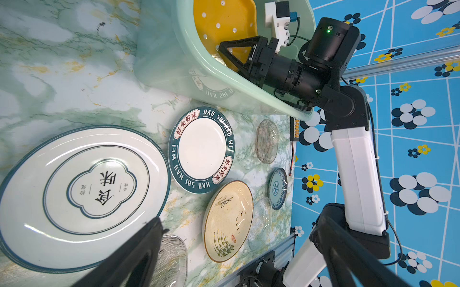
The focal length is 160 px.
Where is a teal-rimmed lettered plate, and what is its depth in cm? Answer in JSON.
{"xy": [202, 140], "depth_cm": 36.8}
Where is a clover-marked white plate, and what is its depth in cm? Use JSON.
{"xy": [82, 192], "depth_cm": 21.8}
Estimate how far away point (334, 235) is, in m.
0.080
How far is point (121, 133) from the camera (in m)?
0.241
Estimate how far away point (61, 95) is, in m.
0.206
